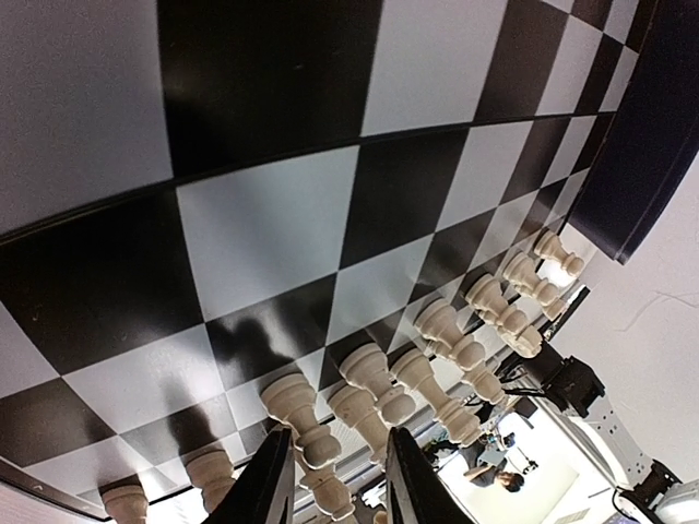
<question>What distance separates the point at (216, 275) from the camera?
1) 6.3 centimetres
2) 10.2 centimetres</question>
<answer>1)</answer>
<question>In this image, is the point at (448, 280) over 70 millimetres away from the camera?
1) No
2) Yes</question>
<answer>2)</answer>
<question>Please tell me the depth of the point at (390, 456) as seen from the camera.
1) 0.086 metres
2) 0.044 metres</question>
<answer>1)</answer>
